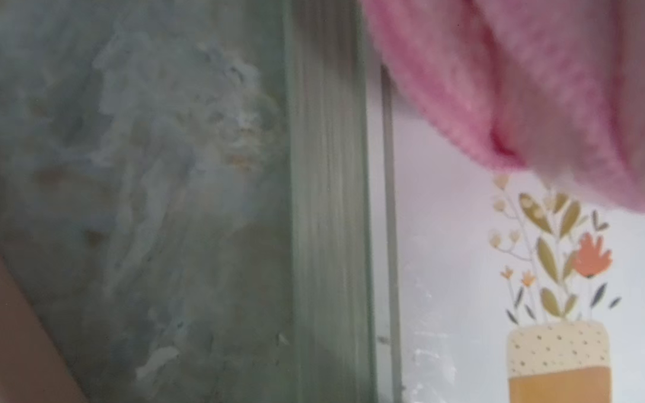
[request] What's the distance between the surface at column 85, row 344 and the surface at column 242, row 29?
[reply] 8.3 centimetres.
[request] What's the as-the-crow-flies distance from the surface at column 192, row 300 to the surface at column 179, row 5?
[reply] 6.9 centimetres.
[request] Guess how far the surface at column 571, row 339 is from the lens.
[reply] 9.6 centimetres.
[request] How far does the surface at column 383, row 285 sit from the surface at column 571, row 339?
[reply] 5.4 centimetres.
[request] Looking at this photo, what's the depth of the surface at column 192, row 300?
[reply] 10.2 centimetres.
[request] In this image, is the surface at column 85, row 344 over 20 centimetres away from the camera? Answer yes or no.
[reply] No.
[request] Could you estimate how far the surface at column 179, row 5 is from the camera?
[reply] 10.6 centimetres.
